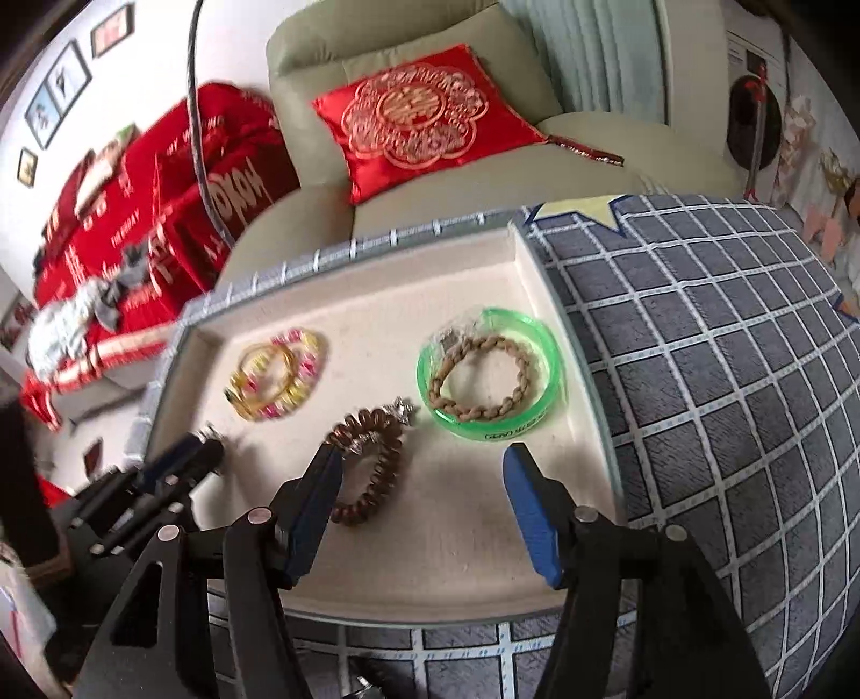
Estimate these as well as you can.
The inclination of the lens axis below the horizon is 51°.
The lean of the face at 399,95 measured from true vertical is 55°.
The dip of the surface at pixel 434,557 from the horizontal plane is 2°.
